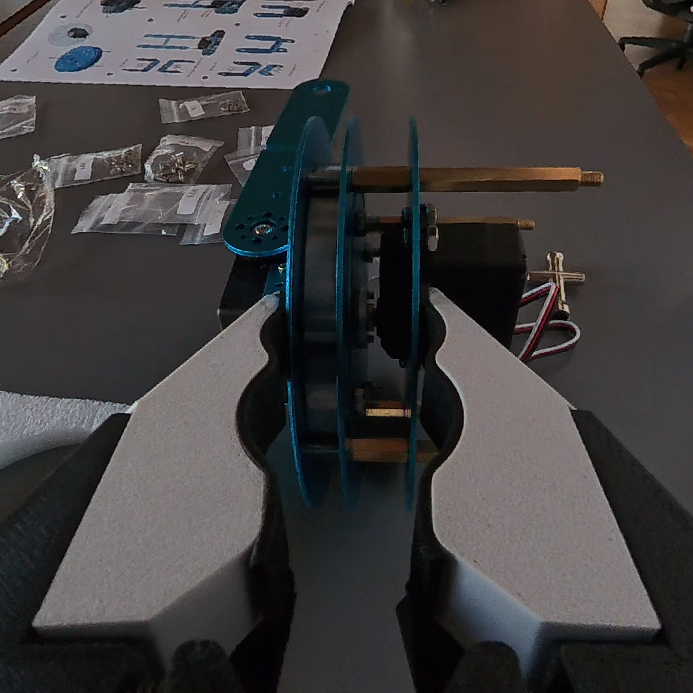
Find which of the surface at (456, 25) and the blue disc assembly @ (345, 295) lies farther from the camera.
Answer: The surface at (456, 25).
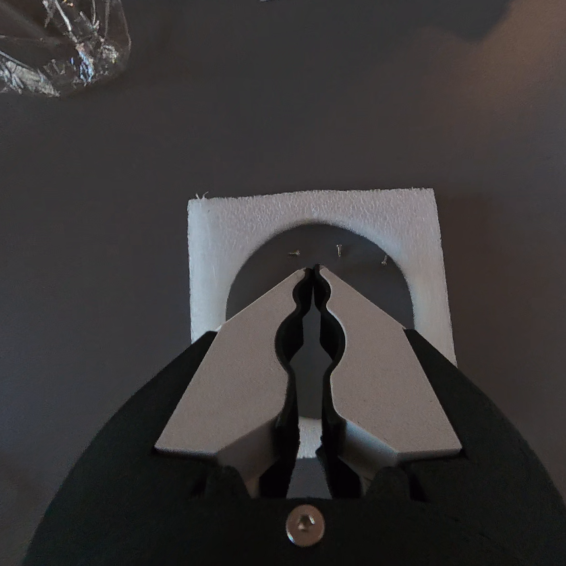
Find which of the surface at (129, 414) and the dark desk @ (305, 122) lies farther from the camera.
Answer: The dark desk @ (305, 122).
